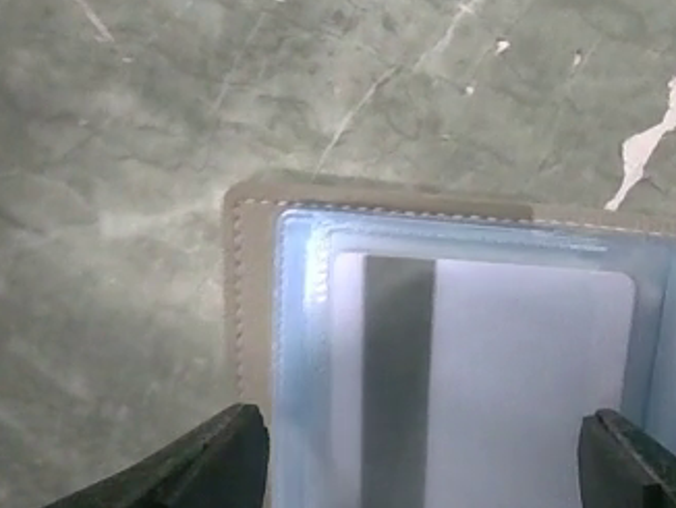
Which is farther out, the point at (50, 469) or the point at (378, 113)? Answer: The point at (50, 469) is more distant.
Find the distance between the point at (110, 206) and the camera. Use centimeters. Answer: The depth is 17.5 cm.
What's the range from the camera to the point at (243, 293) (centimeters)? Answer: I'd say 17.1 cm.
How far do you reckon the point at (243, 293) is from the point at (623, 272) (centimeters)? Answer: approx 7.6 cm
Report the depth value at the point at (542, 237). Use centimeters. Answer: Looks like 14.6 cm.
